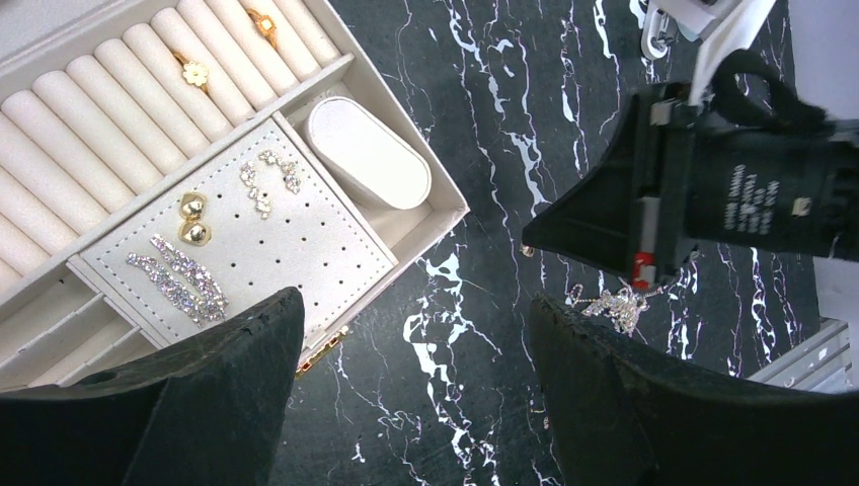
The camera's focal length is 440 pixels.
Taken left-right from the claw, the box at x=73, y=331 is located 14.5 centimetres left.
The small pale round stud at x=194, y=233 lies to the gripper's left.
Along the gripper's pointing direction, the box lies ahead of the fingertips by 0.8 centimetres.
The camera sees the small pale round stud at x=194, y=233 at a depth of 19.7 centimetres.
